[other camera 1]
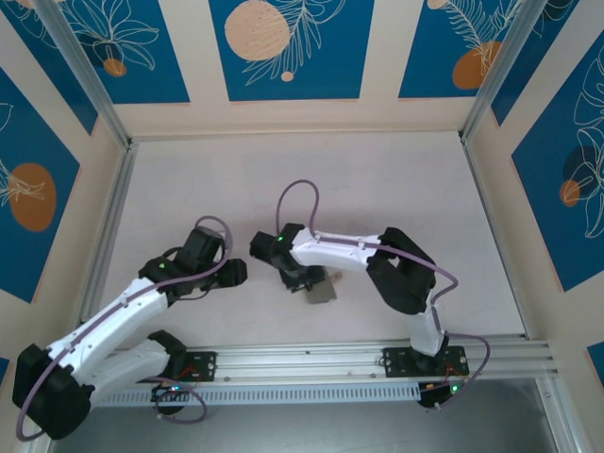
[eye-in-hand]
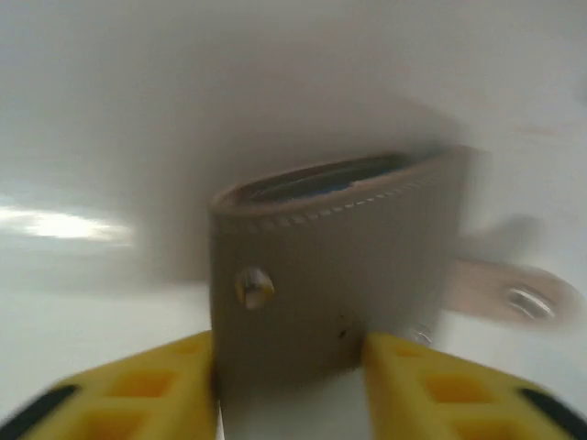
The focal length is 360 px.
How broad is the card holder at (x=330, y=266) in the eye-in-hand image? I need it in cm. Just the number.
5.6
